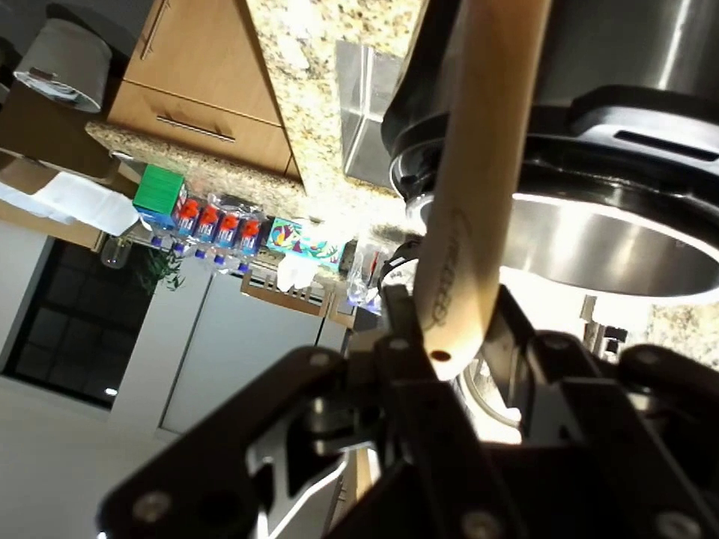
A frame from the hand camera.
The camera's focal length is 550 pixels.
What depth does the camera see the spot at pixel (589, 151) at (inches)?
10
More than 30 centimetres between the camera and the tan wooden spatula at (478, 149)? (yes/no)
no
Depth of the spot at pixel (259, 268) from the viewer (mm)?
1790
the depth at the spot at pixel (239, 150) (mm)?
1341
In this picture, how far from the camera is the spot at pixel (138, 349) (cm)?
509
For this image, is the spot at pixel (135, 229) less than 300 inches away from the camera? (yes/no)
yes
